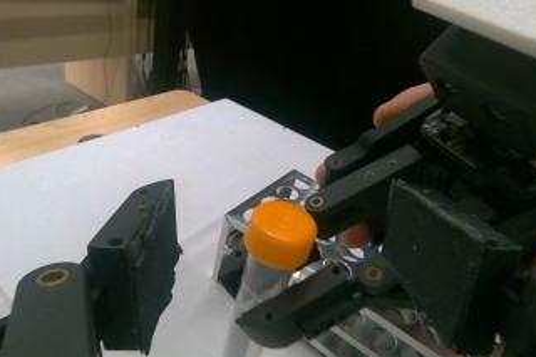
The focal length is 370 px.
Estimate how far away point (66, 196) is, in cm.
35.9
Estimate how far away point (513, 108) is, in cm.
9.9
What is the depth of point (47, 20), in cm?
141.1
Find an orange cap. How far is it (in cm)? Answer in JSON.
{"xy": [280, 235], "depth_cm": 10.6}
